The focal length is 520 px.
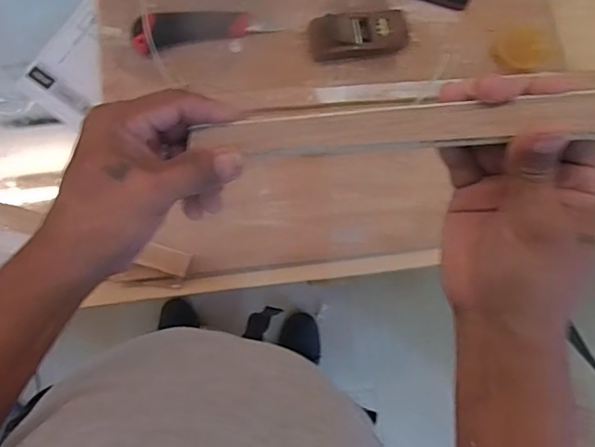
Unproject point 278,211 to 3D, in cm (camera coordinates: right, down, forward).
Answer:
(-2.2, -1.4, 56.7)

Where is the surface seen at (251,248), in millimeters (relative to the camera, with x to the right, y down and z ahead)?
(-51, 26, 563)

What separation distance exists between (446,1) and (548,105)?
0.393 m

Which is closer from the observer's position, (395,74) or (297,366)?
(297,366)

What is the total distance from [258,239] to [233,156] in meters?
0.276

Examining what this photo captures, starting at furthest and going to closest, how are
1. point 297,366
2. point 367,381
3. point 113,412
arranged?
point 367,381 → point 297,366 → point 113,412

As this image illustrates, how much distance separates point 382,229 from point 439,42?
9.05 inches

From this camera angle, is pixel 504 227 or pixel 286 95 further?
pixel 286 95

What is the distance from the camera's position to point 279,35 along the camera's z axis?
591 millimetres

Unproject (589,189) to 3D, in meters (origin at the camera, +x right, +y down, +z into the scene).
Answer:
(0.154, -0.019, 0.293)

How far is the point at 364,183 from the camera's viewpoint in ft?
1.848

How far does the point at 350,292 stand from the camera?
134.9cm

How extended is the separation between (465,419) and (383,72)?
1.308 ft

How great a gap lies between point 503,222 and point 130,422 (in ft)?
0.735

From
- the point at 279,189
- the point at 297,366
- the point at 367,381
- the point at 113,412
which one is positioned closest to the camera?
the point at 113,412

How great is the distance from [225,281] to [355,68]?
286 millimetres

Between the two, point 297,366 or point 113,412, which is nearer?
point 113,412

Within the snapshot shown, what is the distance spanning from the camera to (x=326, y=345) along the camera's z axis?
1347 mm

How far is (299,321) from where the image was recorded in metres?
1.359

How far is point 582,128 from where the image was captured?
276 mm

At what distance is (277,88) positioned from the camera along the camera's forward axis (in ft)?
1.899

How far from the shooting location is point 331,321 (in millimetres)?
1351

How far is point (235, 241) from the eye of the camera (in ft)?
1.828
